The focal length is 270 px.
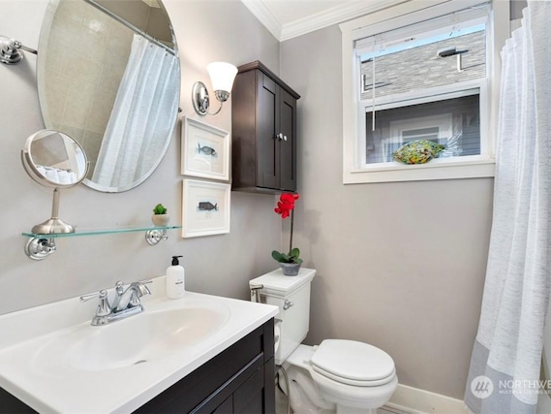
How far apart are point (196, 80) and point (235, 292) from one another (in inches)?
44.0

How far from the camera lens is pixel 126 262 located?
0.99 metres

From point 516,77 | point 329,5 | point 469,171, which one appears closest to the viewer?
point 516,77

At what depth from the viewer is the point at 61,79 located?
833 mm

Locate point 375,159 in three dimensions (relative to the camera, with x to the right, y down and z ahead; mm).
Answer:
(679, -322, 1877)

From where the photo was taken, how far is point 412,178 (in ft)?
5.52

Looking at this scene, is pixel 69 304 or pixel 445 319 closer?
pixel 69 304

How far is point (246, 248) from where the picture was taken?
166 cm

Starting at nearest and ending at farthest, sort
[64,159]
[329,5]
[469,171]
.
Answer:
[64,159], [469,171], [329,5]

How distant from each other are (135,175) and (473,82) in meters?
1.90

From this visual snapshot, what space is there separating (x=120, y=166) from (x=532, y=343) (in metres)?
1.69

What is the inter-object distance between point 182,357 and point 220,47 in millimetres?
1482

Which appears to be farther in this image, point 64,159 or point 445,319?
point 445,319

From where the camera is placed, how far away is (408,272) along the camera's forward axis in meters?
1.68

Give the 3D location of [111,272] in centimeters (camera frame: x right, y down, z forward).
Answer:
(-57, 23, 94)

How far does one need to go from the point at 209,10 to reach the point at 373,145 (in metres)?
1.27

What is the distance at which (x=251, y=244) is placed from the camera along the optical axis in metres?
1.70

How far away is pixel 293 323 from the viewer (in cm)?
157

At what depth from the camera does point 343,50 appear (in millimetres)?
1892

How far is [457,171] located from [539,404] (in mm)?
1101

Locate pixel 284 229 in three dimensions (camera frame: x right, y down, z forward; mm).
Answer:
(65, 168, 2069)

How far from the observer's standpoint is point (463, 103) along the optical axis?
168 cm

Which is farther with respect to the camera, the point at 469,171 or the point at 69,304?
the point at 469,171
